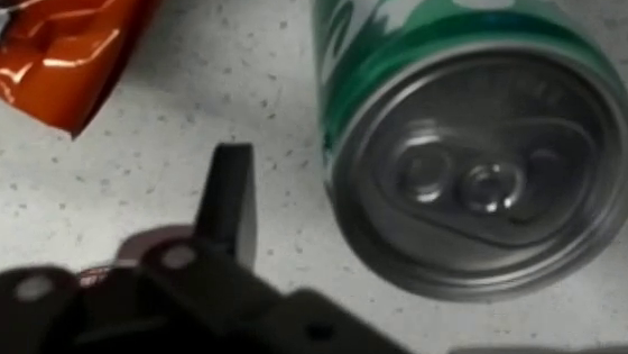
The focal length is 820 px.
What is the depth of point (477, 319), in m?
0.288
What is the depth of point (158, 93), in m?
0.246
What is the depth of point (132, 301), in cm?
11.4
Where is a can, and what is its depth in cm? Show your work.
Pixel: (476, 109)
Endpoints: (320, 102), (616, 74)
Size in pixels = √((616 - 320)² + (102 - 74)²) = 297 px
Physical size ≈ 4.8 cm
Distance = focal length × physical size / size in pixels = 820 × 4.8 / 297 = 13.3 cm
